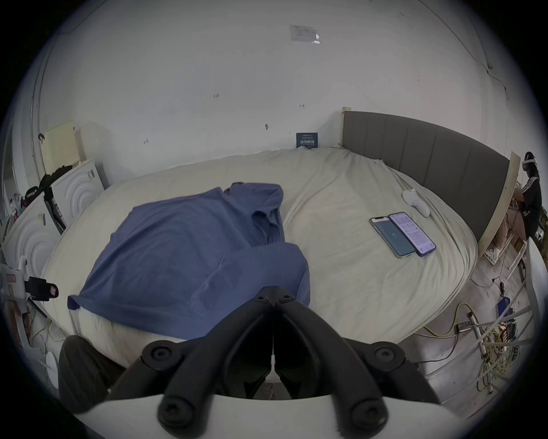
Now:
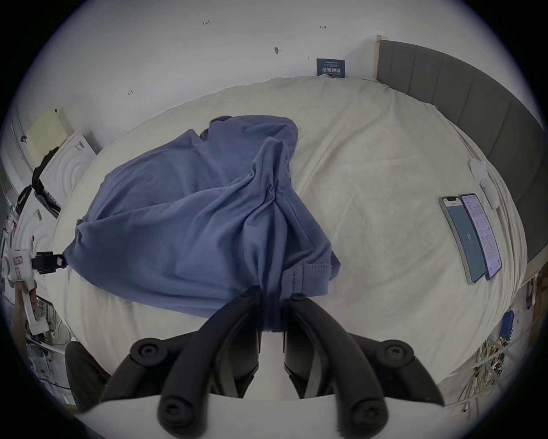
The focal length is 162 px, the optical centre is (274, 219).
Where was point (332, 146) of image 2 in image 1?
[302, 201]
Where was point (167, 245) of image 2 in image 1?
[215, 246]
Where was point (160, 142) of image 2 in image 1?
[186, 192]
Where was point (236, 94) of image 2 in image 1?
[238, 163]
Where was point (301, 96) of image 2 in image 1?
[284, 169]
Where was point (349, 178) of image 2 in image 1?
[311, 216]
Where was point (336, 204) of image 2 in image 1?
[304, 227]
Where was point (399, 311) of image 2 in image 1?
[342, 267]
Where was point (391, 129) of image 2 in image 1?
[340, 186]
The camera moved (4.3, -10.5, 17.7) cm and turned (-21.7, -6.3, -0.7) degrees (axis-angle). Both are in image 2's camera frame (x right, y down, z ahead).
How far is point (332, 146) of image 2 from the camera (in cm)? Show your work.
Match in image 1: (302, 201)
Lens distortion: too large to triangulate
Depth: about 23.2 cm
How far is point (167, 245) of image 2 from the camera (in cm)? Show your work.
Match in image 1: (215, 246)
Lens distortion: too large to triangulate
Depth: about 17.3 cm
